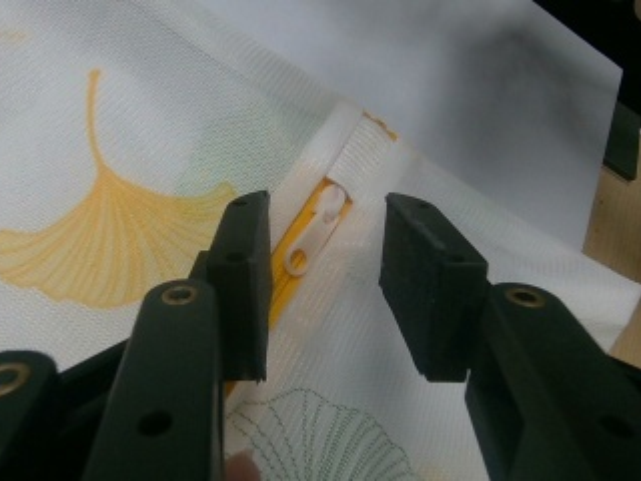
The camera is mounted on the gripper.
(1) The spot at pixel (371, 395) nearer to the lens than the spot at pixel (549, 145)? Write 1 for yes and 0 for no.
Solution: 1
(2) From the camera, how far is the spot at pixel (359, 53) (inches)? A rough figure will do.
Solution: 6 inches.
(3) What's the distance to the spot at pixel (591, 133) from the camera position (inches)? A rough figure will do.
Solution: 8 inches.
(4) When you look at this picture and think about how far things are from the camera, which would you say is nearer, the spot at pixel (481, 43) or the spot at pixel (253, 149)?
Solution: The spot at pixel (253, 149).
